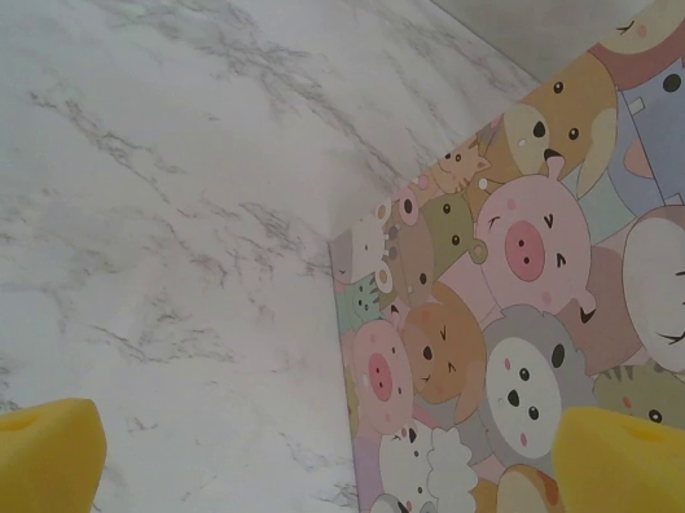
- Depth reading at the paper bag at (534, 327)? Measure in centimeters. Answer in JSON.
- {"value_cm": 22}
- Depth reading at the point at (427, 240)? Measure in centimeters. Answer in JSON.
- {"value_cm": 28}
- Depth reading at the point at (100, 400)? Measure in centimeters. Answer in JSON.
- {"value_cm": 26}
